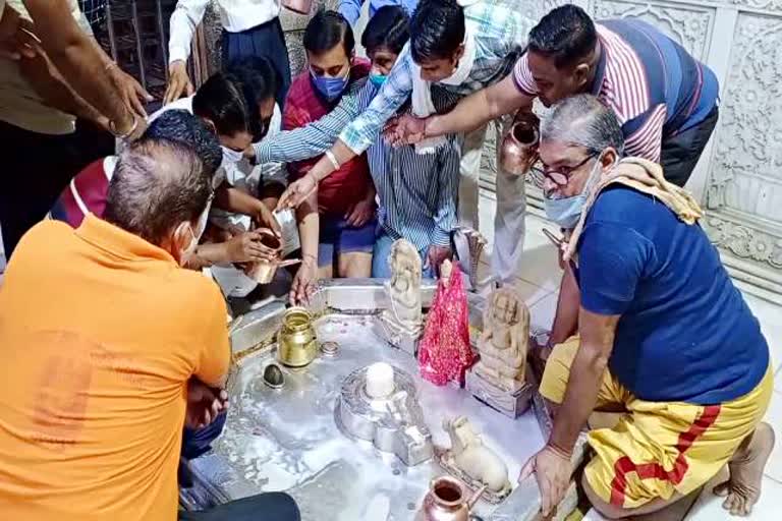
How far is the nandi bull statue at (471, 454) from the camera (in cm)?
158.6
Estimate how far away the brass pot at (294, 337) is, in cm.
193.2
